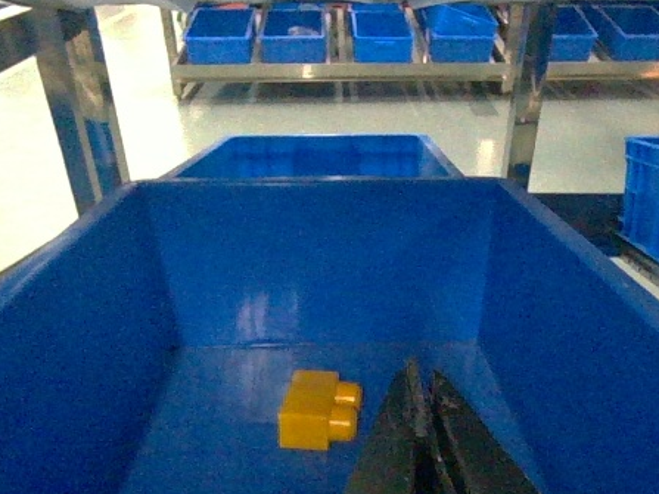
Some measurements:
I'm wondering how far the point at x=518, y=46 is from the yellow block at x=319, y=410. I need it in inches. 25.9 inches
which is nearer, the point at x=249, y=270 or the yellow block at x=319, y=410 the yellow block at x=319, y=410
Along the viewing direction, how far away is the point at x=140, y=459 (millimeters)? 458 millimeters
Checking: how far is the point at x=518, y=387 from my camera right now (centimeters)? 47.3 centimeters
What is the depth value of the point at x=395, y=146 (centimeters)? 95.9 centimeters
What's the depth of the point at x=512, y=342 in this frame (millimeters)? 493 millimeters
